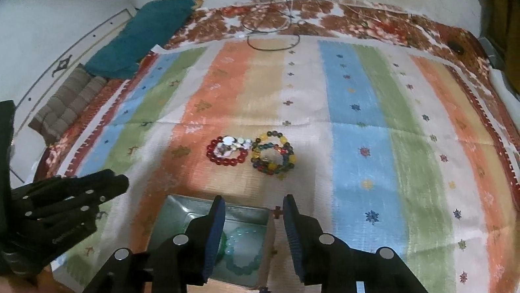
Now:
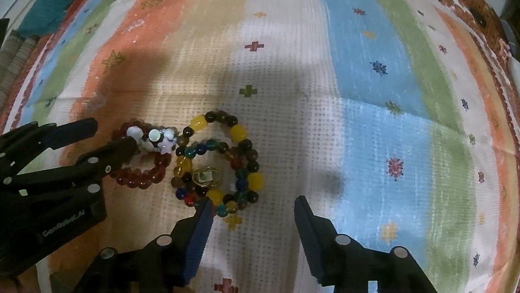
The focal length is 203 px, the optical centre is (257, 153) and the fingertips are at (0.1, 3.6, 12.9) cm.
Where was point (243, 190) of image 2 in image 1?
[286, 163]
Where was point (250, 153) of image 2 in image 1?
[289, 147]
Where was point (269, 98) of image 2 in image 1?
[296, 126]
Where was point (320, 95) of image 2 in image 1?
[321, 122]
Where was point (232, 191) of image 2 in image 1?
[281, 163]
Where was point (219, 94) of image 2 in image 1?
[272, 124]
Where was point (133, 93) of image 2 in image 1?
[222, 123]
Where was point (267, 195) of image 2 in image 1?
[298, 164]
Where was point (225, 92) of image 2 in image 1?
[275, 124]
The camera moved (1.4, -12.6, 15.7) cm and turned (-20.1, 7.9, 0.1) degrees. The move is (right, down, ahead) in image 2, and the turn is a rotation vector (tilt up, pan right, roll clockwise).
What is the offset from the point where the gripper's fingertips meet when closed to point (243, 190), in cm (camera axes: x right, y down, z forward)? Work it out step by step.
Same point in image 1: (286, 163)
Lens distortion: small
With the camera's turn undone = (286, 163) rotated by (20.1, -7.9, -0.1) degrees = (258, 90)
Shift in y = 90 - 190 = -100 px
Pixels from centre = 90 - 153 = -63 px
Depth = (focal length * move down - pixels from centre * move ahead) / shift = (203 * (-12.6) - (-63) * 15.7) / (-100) = (-2557.8 - (-989.1)) / (-100) = -1568.7 / (-100) = 15.7 cm
Right of the camera = (x - centre x) * depth / focal length = (243 - 257) * 15.7 / 203 = -1.1 cm
Down from the camera = (y - centre y) * depth / focal length = (190 - 153) * 15.7 / 203 = 2.9 cm
From the fingertips = (right, down, depth) - fingertips = (-1.1, 2.9, 15.7) - (0.1, 3.6, 12.9) = (-1.2, -0.7, 2.8) cm
Between the fingers? no
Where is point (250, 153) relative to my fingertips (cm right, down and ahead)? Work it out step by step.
Same point in image 1: (289, 147)
Lens distortion: small
With the camera's turn undone = (289, 147) rotated by (20.1, -7.9, -0.1) degrees = (262, 72)
Shift in y = 72 - 153 = -81 px
Pixels from centre = 72 - 153 = -81 px
Depth = (focal length * move down - pixels from centre * move ahead) / shift = (203 * (-12.6) - (-81) * 15.7) / (-81) = (-2557.8 - (-1271.7)) / (-81) = -1286.1 / (-81) = 15.9 cm
Right of the camera = (x - centre x) * depth / focal length = (250 - 257) * 15.9 / 203 = -0.5 cm
Down from the camera = (y - centre y) * depth / focal length = (153 - 153) * 15.9 / 203 = 0.0 cm
From the fingertips = (right, down, depth) - fingertips = (-0.5, 0.0, 15.9) - (0.1, 3.6, 12.9) = (-0.6, -3.6, 3.0) cm
Between the fingers? no
